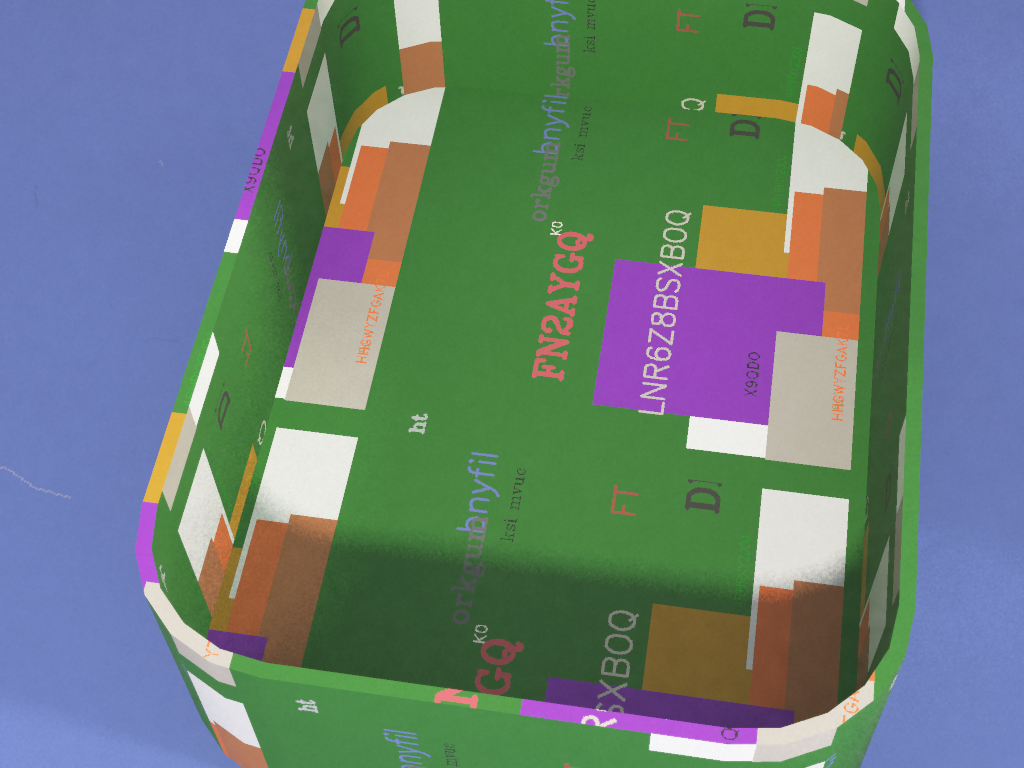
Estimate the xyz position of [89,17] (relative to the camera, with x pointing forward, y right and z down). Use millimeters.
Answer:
(437, -110, -95)

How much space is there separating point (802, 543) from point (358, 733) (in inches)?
4.15

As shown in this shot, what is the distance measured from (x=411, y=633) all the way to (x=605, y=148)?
0.440ft

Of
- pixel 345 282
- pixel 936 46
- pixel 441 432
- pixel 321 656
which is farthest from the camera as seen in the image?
pixel 936 46

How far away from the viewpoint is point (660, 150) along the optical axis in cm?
40.3

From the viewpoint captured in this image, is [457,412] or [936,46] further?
[936,46]

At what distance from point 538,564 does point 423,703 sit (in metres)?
0.074

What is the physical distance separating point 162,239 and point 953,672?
203mm

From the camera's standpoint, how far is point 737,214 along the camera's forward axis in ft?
1.284

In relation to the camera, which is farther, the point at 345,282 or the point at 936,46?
the point at 936,46

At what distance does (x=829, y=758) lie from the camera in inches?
11.02

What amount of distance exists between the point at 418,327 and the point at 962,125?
0.473 ft

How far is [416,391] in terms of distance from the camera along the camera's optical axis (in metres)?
0.366

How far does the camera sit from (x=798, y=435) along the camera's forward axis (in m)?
0.357

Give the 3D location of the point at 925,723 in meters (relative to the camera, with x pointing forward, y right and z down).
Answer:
(0.324, 0.080, 0.066)

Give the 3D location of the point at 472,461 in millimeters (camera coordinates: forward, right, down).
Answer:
(356, -8, 16)

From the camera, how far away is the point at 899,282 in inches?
13.19

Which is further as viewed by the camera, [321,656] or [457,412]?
[457,412]

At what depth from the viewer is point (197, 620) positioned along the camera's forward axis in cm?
32.5

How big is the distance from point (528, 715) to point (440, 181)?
6.52 inches

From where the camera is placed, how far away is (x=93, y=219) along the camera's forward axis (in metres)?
0.399

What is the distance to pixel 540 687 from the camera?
327mm

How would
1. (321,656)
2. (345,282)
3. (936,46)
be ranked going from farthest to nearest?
(936,46) > (345,282) > (321,656)
